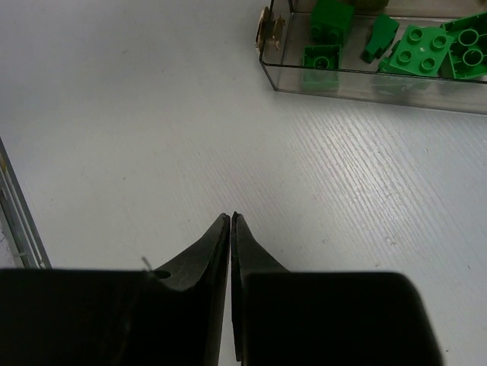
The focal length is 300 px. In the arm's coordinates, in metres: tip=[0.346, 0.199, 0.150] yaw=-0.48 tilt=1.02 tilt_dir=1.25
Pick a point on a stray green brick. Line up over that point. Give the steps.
Stray green brick: at (418, 55)
Spot straight below the gripper: (272, 220)
Error right in the image: about 0.113 m
Error up in the image: about 0.117 m
Image right, in the arm's axes = (cos(yaw), sin(yaw)) = (cos(-0.48), sin(-0.48)) = (0.887, -0.462)
Image up, in the arm's axes = (-sin(yaw), cos(yaw)) = (0.462, 0.887)
Move = error right * image right + error up * image up = 0.113 * (0.887, -0.462) + 0.117 * (0.462, 0.887) = (0.154, 0.052) m
Goal = tip + move = (0.346, 0.199) + (0.154, 0.052) = (0.500, 0.251) m
Distance to move = sqrt(0.154^2 + 0.052^2) = 0.163 m
Lined up to begin with (within 0.02 m)? 0.163 >= 0.02, so no
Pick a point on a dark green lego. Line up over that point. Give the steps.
Dark green lego: at (332, 17)
Spot straight below the gripper: (272, 220)
Error right in the image: about 0.056 m
Error up in the image: about 0.168 m
Image right, in the arm's axes = (cos(yaw), sin(yaw)) = (cos(-0.48), sin(-0.48)) = (0.887, -0.462)
Image up, in the arm's axes = (-sin(yaw), cos(yaw)) = (0.462, 0.887)
Move = error right * image right + error up * image up = 0.056 * (0.887, -0.462) + 0.168 * (0.462, 0.887) = (0.127, 0.123) m
Goal = tip + move = (0.346, 0.199) + (0.127, 0.123) = (0.473, 0.322) m
Distance to move = sqrt(0.127^2 + 0.123^2) = 0.177 m
Lined up to begin with (within 0.02 m)? 0.177 >= 0.02, so no
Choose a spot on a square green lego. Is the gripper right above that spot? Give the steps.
Square green lego: at (322, 57)
Spot straight below the gripper: (272, 220)
Error right in the image: about 0.047 m
Error up in the image: about 0.139 m
Image right, in the arm's axes = (cos(yaw), sin(yaw)) = (cos(-0.48), sin(-0.48)) = (0.887, -0.462)
Image up, in the arm's axes = (-sin(yaw), cos(yaw)) = (0.462, 0.887)
Move = error right * image right + error up * image up = 0.047 * (0.887, -0.462) + 0.139 * (0.462, 0.887) = (0.106, 0.102) m
Goal = tip + move = (0.346, 0.199) + (0.106, 0.102) = (0.452, 0.301) m
Distance to move = sqrt(0.106^2 + 0.102^2) = 0.147 m
Lined up (within 0.02 m)? 0.147 >= 0.02, so no
